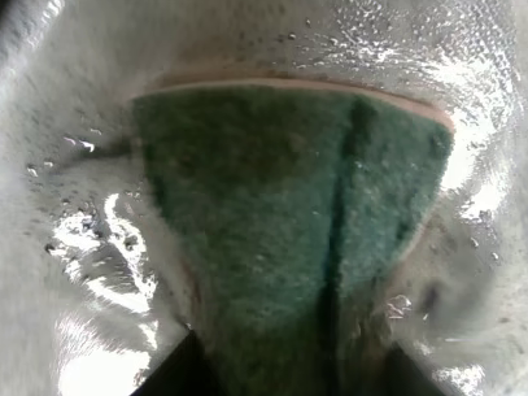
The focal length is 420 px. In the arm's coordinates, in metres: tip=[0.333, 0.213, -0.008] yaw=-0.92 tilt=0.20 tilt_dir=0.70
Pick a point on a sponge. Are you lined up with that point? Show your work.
Sponge: at (295, 165)
Spot straight below the gripper: (285, 328)
Gap right in the picture ≈ 0.002 m
Gap up in the picture ≈ 0.042 m
Picture right, in the arm's axes = (cos(yaw), sin(yaw)) = (cos(-0.92), sin(-0.92)) = (0.606, -0.796)
Picture up, in the arm's axes = (-sin(yaw), cos(yaw)) = (0.796, 0.606)
Move = gap right × picture right + gap up × picture up = 0.002 × (0.606, -0.796) + 0.042 × (0.796, 0.606) = (0.035, 0.024) m
New position = tip + move = (0.333, 0.213) + (0.035, 0.024) = (0.368, 0.237) m
Length of the move = √(0.035² + 0.024²) = 0.042 m
Lined up (within 0.02 m)? 0.042 ≥ 0.02, so no
